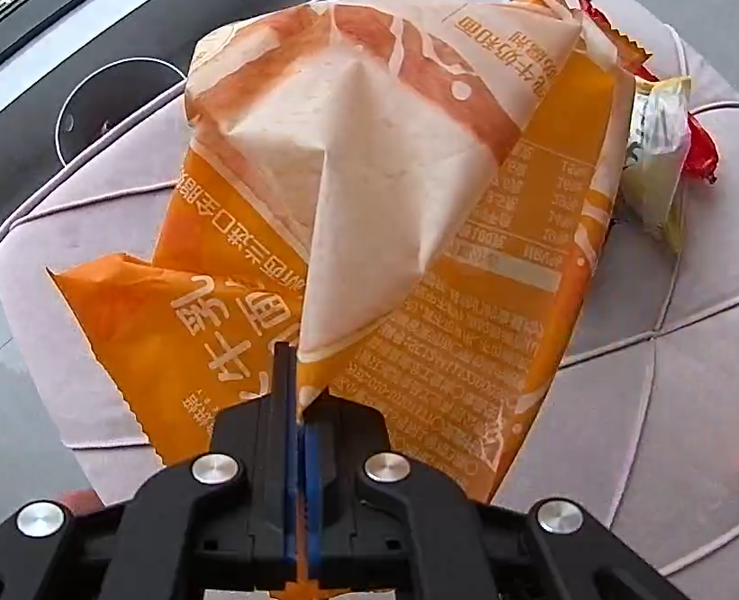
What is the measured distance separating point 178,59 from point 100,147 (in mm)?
856

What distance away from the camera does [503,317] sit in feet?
0.437

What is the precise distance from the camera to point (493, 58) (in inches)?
4.43

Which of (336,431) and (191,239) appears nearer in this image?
(336,431)

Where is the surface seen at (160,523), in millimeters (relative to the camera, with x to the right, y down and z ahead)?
(-28, 32, 70)

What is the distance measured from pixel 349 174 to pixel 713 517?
0.326 meters

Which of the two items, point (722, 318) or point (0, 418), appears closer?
point (722, 318)

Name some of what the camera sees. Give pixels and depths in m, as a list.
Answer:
- crumpled orange food wrapper (384, 200): 0.106 m
- red wrapper (701, 161): 0.318 m
- pale pink quilted ottoman (701, 327): 0.312 m
- yellow snack packet (655, 156): 0.281 m

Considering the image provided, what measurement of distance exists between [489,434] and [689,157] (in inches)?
11.42

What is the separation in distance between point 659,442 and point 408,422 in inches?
9.33

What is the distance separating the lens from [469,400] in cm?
13.2

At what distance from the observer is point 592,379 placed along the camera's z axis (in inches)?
11.82

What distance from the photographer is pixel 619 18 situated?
0.379m

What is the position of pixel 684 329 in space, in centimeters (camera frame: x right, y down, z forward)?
(19.9, 2.5, 31.1)

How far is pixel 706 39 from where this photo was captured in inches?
46.46

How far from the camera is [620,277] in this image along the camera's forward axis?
0.319 metres

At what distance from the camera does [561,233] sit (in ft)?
0.441

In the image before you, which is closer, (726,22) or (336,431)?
(336,431)
